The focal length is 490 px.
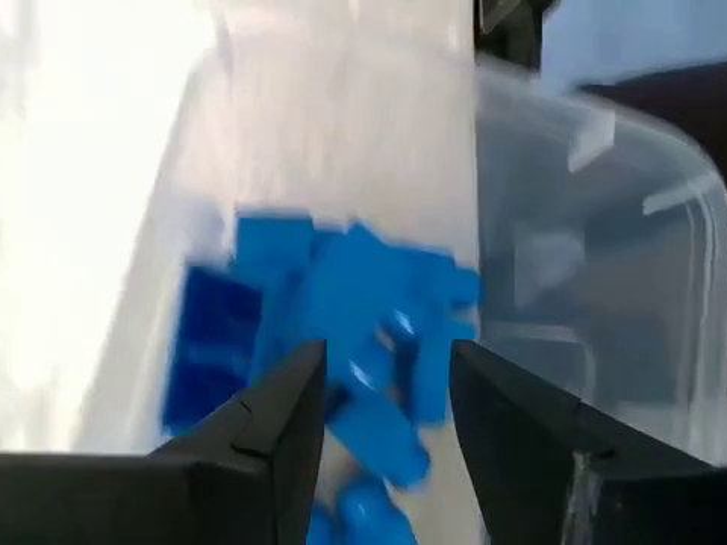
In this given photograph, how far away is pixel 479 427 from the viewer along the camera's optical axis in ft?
0.285

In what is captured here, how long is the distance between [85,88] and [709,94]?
67.3 cm

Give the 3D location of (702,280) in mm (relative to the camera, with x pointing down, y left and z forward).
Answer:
(3, -110, 167)

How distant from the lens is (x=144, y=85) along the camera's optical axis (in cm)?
26.9

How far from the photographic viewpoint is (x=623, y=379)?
20.1 centimetres

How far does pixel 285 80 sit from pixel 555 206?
17.1cm

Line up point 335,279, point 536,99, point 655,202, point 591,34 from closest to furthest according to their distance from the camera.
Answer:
point 536,99 → point 655,202 → point 335,279 → point 591,34

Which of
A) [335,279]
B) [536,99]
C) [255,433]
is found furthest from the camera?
[335,279]

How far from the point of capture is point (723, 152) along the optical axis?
1.954 feet

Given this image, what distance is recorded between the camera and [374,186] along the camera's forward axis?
0.981 feet

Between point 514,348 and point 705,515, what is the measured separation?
0.263 m

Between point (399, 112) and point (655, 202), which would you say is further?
point (399, 112)

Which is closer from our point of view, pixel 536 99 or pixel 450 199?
pixel 536 99

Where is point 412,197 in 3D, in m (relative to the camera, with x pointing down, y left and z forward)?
(-0.046, -0.029, 0.305)

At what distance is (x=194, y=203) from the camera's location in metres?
0.269

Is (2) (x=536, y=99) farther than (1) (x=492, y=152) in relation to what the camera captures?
No

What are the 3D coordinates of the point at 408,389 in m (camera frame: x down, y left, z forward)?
(0.060, -0.022, 0.254)

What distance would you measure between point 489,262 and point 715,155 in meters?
0.455

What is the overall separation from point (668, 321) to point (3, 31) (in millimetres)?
345

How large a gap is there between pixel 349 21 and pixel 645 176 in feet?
0.700

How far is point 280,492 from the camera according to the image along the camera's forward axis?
6.5 cm

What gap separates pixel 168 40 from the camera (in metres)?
0.277

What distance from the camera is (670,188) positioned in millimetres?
172
